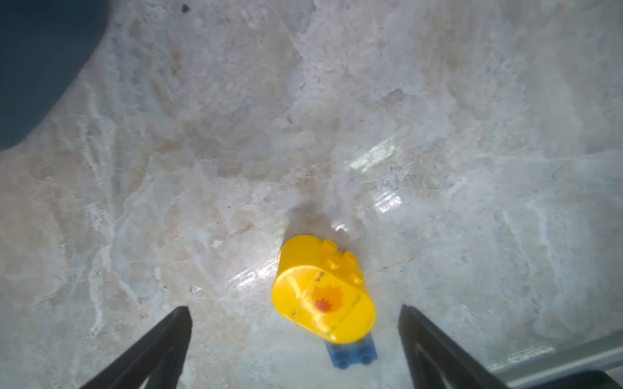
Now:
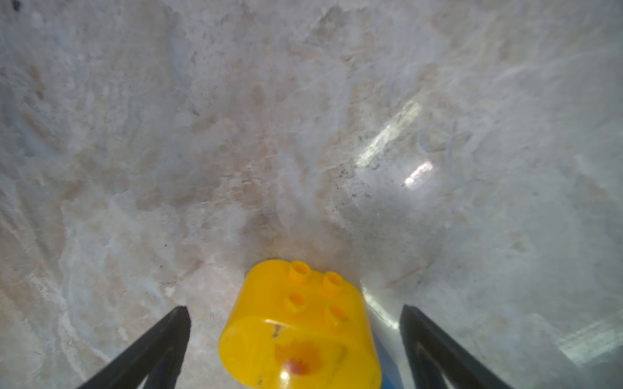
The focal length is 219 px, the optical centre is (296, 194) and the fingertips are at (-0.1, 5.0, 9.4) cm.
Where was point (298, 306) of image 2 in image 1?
[336, 264]
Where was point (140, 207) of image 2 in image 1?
[220, 173]
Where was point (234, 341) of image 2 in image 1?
[288, 280]
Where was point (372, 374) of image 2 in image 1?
[370, 317]
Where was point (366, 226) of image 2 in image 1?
[379, 226]
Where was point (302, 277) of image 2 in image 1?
[333, 249]
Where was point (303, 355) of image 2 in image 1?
[331, 297]
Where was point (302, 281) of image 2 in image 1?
[333, 252]
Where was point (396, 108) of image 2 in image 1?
[416, 156]
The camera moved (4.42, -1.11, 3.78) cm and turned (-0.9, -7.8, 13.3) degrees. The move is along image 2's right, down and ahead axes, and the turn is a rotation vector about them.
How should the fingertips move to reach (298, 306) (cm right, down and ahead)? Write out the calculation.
Same point in image 1: (336, 264)
Lens distortion: small
Corrected for the turn = (336, 264) rotated by (0.9, 7.8, -13.3) degrees = (383, 248)
Shift in x = 383 - 298 = 85 px
Pixels from centre = 383 - 296 = 87 px
Depth = (focal length · move right - pixels from centre · move ahead) / shift = (219 · 4.42 - 87 · 3.78) / 85 = (967.98 - 328.86) / 85 = 639.12 / 85 = 7.5 cm
Right of the camera ≈ 0.1 cm
Down from the camera ≈ 3.6 cm
Offset = (right, down, depth) - fingertips = (0.1, 3.6, 7.5) - (-0.1, 5.0, 9.4) = (0.2, -1.4, -1.9) cm
Would closing now pinch that exact spot? no
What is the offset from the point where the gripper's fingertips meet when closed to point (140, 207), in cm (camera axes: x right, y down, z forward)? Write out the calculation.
Same point in image 1: (220, 173)
Lens distortion: small
Corrected for the turn = (220, 173) rotated by (0.9, 7.8, -13.3) degrees = (249, 184)
Shift in x = 249 - 140 = 109 px
Pixels from centre = 249 - 296 = -47 px
Depth = (focal length · move right - pixels from centre · move ahead) / shift = (219 · 4.42 - (-47) · 3.78) / 109 = (967.98 - (-177.66)) / 109 = 1145.64 / 109 = 10.5 cm
Right of the camera = (x - centre x) · depth / focal length = (140 - 296) · 10.5 / 219 = -7.5 cm
Down from the camera = (y - centre y) · depth / focal length = (207 - 194) · 10.5 / 219 = 0.6 cm
Offset = (right, down, depth) - fingertips = (-7.5, 0.6, 10.5) - (-0.1, 5.0, 9.4) = (-7.4, -4.4, 1.1) cm
Would closing now pinch that exact spot? no
